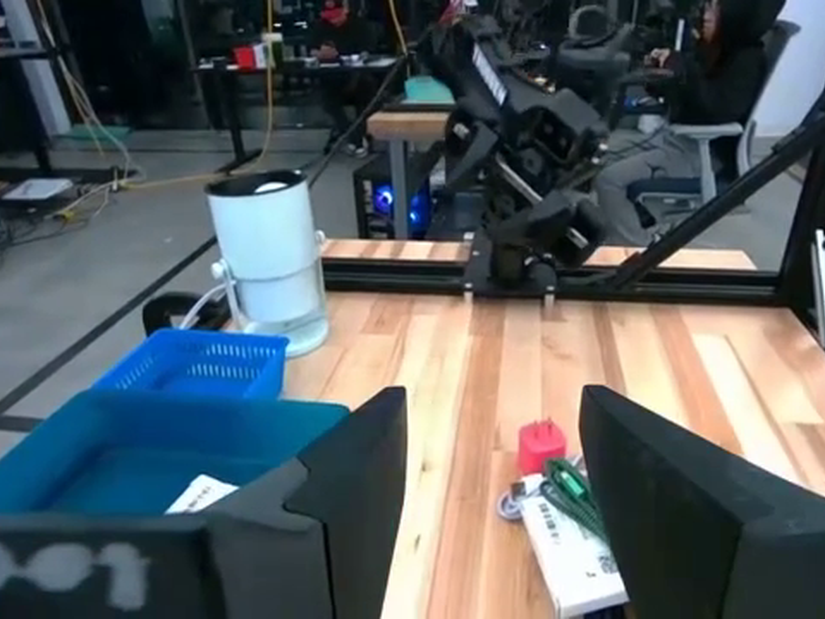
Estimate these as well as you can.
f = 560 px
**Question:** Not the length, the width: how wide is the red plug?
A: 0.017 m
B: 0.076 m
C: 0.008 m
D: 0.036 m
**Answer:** D: 0.036 m

